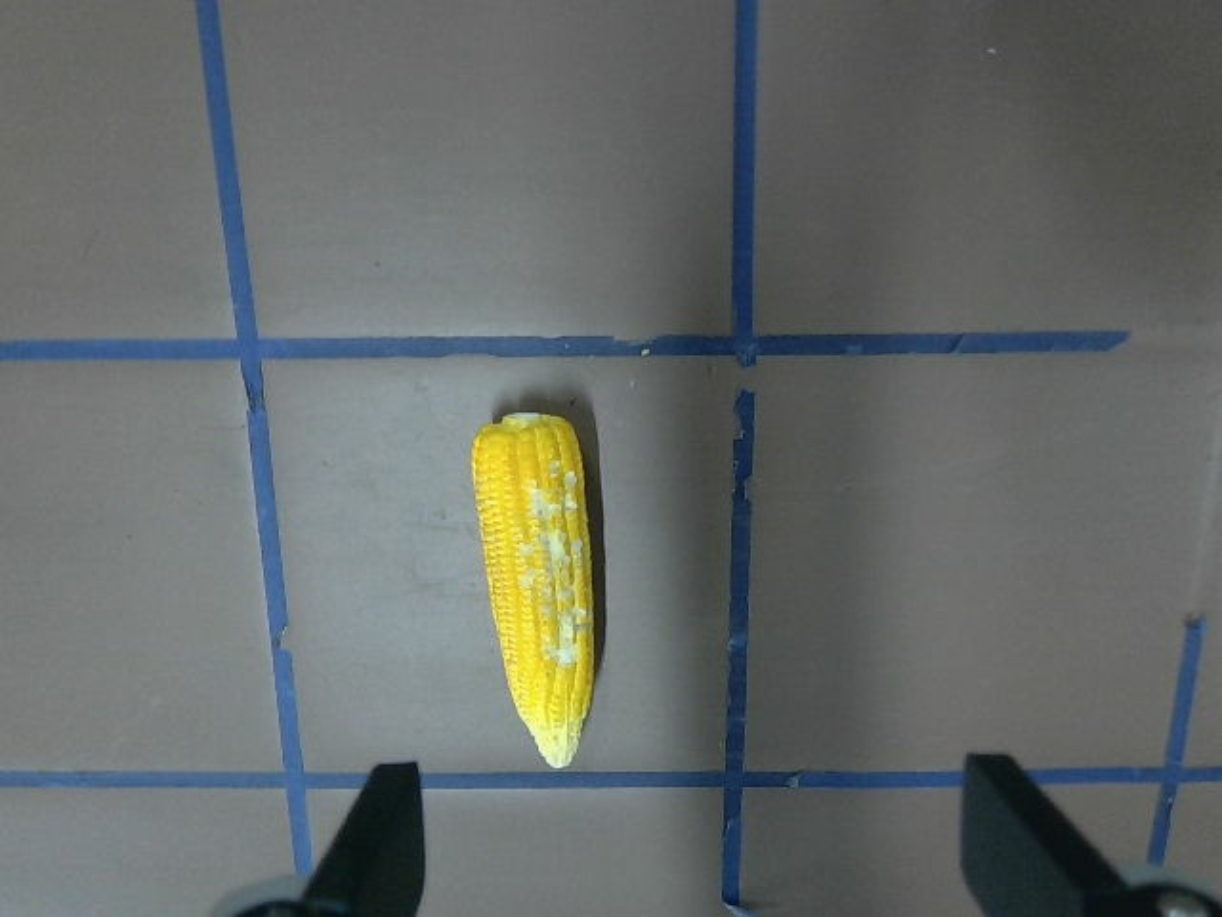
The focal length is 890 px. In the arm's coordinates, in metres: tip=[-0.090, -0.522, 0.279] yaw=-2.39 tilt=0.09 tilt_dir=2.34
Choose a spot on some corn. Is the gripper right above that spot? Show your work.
Corn: at (527, 476)
Where the gripper would land: (643, 459)
Offset right in the picture ~ -0.052 m
Offset up in the picture ~ 0.002 m
Picture right, in the arm's axes = (cos(yaw), sin(yaw)) = (cos(-2.39), sin(-2.39)) = (-0.731, -0.683)
Picture up, in the arm's axes = (-sin(yaw), cos(yaw)) = (0.683, -0.731)
Move = offset right * picture right + offset up * picture up = -0.052 * (-0.731, -0.683) + 0.002 * (0.683, -0.731) = (0.039, 0.034) m
New position = tip + move = (-0.090, -0.522) + (0.039, 0.034) = (-0.051, -0.488) m
Distance to move = sqrt(0.039**2 + 0.034**2) = 0.052 m
Lined up (within 0.02 m)? 0.052 >= 0.02, so no
